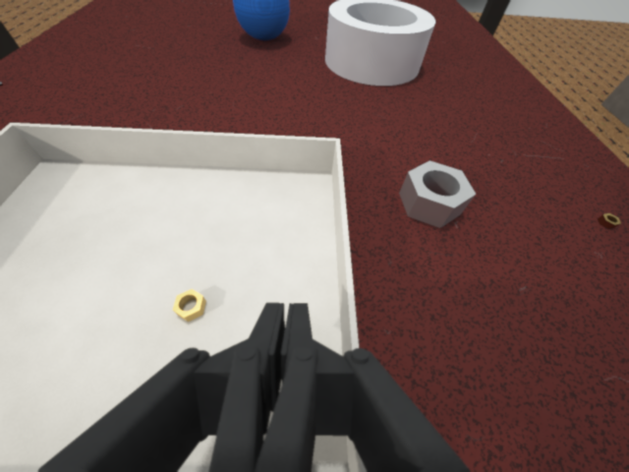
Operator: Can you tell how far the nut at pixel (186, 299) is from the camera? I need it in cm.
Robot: 13.9 centimeters.
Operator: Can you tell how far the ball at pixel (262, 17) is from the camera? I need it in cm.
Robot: 31.1 centimeters.
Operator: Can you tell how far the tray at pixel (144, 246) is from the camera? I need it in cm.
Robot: 15.9 centimeters.
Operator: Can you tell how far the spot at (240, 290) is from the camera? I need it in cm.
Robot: 14.6 centimeters.
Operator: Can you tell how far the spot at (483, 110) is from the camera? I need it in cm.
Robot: 27.9 centimeters.
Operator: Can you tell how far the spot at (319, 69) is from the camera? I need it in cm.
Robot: 31.3 centimeters.
